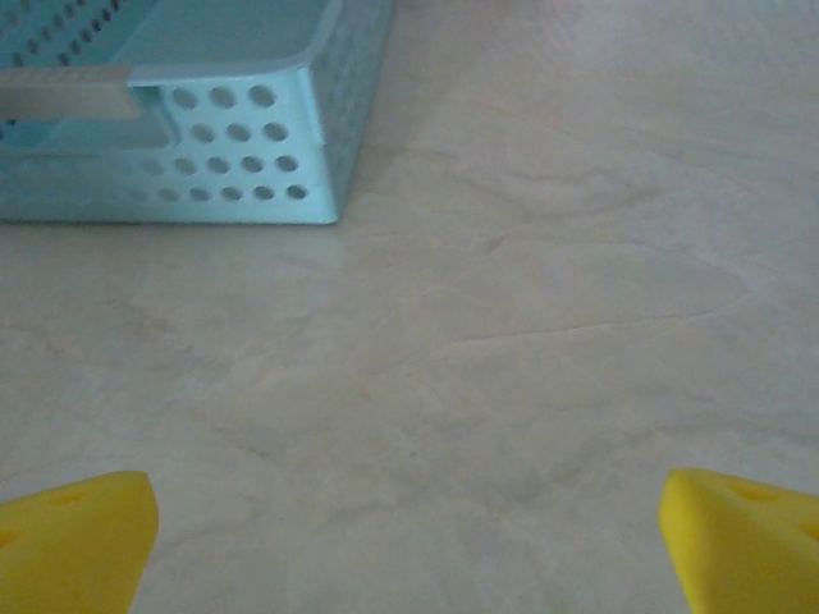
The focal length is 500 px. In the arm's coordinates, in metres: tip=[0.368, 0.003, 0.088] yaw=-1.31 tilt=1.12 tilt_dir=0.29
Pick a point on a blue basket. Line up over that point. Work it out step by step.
Blue basket: at (149, 109)
Going straight down, the gripper lands at: (419, 572)
Gap right in the image ≈ -0.089 m
Gap up in the image ≈ 0.135 m
Image right, in the arm's axes = (cos(yaw), sin(yaw)) = (cos(-1.31), sin(-1.31)) = (0.258, -0.966)
Image up, in the arm's axes = (-sin(yaw), cos(yaw)) = (0.966, 0.258)
Move = gap right · image right + gap up · image up = -0.089 · (0.258, -0.966) + 0.135 · (0.966, 0.258) = (0.107, 0.121) m
New position = tip + move = (0.368, 0.003) + (0.107, 0.121) = (0.475, 0.124) m
Length of the move = √(0.107² + 0.121²) = 0.162 m
Lined up before moving (within 0.02 m)? 0.162 ≥ 0.02, so no
